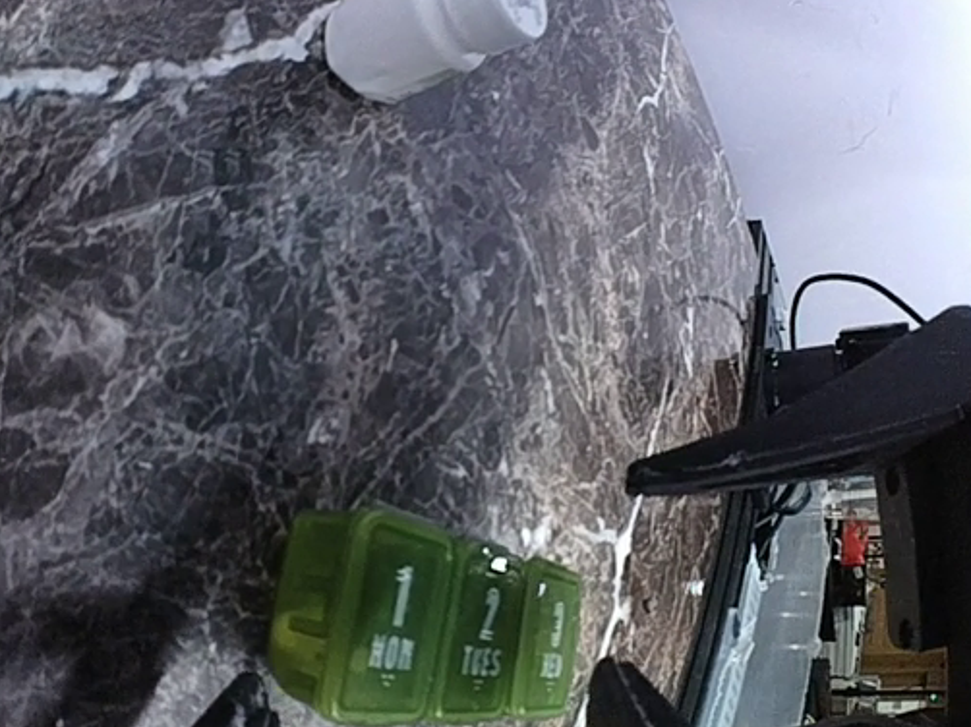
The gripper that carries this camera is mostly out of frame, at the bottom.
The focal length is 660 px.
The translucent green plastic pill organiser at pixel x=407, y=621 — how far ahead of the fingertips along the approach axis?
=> About 0.9in
